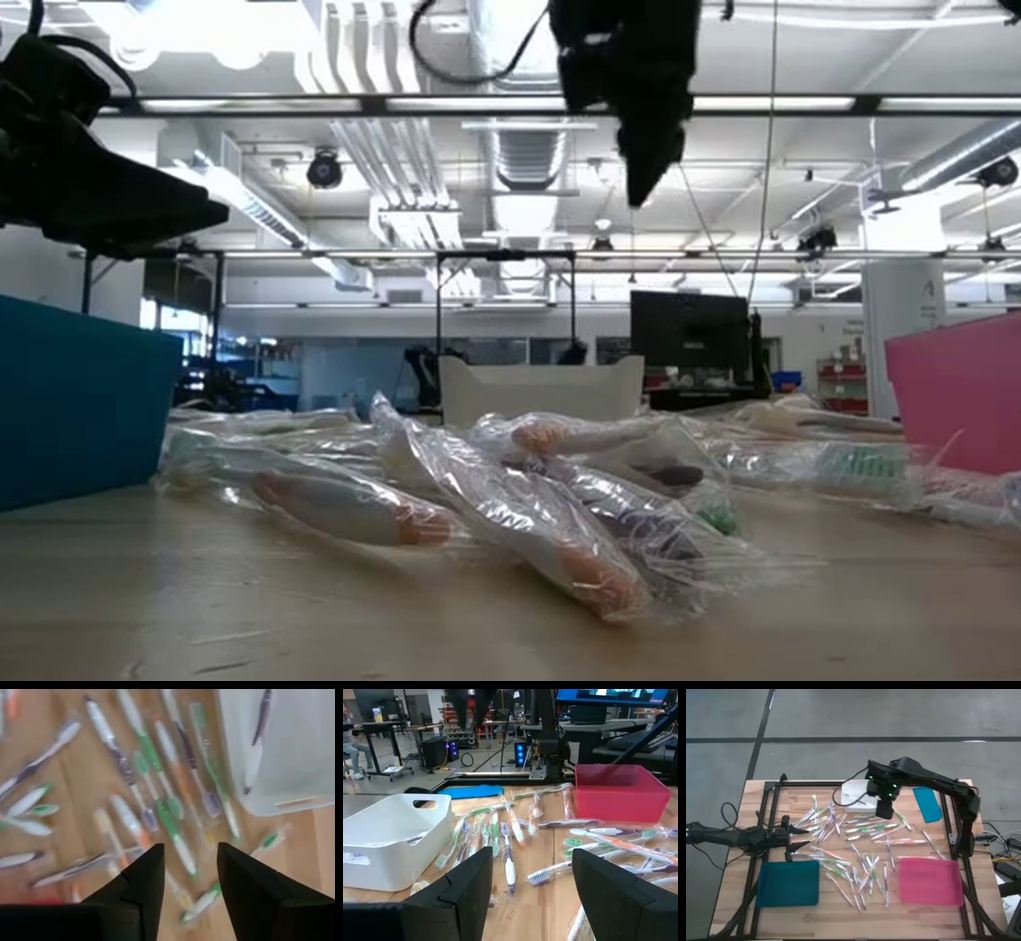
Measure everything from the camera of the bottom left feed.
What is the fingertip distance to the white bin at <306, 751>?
About 25.6 centimeters straight-line.
